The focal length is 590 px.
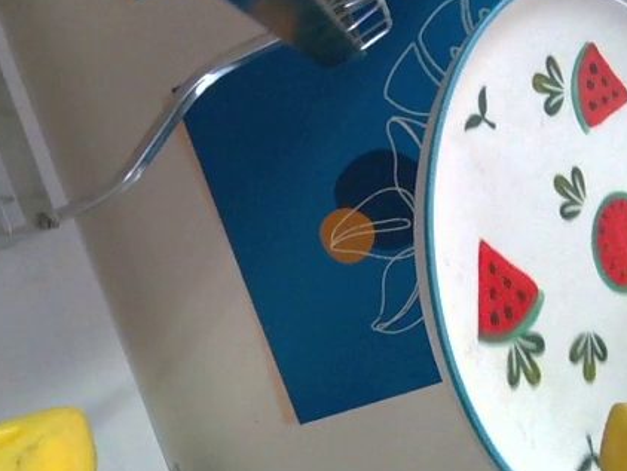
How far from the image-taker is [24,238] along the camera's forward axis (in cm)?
56.0

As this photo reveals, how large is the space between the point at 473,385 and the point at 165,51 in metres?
0.599

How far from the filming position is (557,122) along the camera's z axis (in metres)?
0.209

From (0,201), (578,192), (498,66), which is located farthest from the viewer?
(0,201)

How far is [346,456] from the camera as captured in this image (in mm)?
683

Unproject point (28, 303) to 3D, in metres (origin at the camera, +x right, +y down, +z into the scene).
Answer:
(-0.256, 0.061, 0.537)

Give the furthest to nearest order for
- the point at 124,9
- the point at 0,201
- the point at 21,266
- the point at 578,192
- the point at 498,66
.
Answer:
the point at 124,9, the point at 21,266, the point at 0,201, the point at 578,192, the point at 498,66

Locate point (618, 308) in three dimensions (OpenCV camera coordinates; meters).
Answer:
(0.118, 0.028, 0.222)

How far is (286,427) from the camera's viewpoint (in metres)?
0.695

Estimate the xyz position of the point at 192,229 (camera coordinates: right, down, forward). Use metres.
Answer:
(-0.141, -0.007, 0.689)

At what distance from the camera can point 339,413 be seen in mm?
678

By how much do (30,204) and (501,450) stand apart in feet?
1.498

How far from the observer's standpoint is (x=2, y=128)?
50.9 cm

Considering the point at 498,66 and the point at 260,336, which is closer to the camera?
the point at 498,66

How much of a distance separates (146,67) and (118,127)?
0.257 ft

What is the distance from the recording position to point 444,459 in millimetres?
657

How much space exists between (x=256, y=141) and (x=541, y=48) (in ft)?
1.579

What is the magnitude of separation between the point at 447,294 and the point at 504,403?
4.2cm

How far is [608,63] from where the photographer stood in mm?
223

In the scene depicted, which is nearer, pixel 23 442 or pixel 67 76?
pixel 23 442

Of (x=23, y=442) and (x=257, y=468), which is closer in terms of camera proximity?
(x=23, y=442)

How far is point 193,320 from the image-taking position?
0.702m

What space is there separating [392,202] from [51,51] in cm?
44.9
